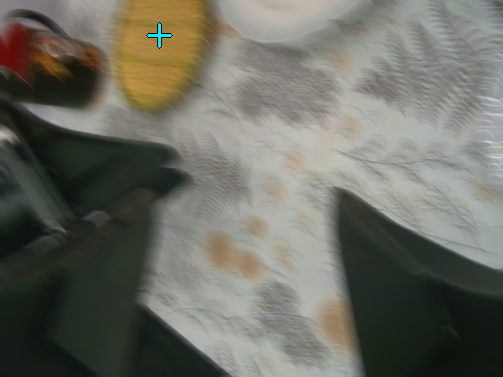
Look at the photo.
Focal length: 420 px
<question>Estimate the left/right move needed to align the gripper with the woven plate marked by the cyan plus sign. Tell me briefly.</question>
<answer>Estimate: 10.8 cm to the left.</answer>
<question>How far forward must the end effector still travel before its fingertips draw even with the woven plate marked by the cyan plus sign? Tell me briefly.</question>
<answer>35.2 cm from the fingertips.</answer>
